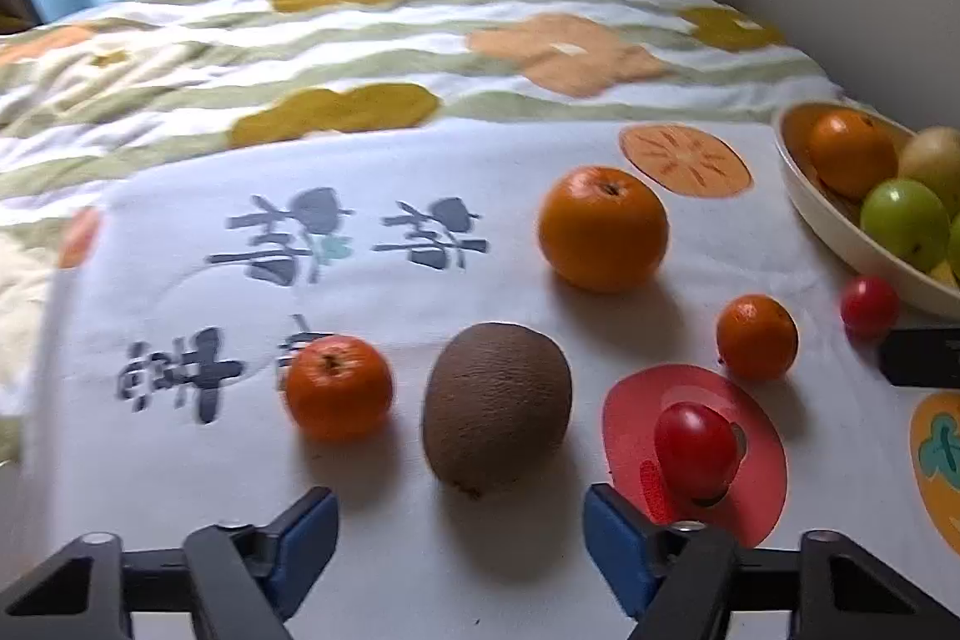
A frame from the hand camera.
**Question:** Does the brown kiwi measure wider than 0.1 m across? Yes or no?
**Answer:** no

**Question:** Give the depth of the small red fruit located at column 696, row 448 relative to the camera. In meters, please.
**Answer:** approximately 0.201 m

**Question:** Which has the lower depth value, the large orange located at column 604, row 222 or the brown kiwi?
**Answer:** the brown kiwi

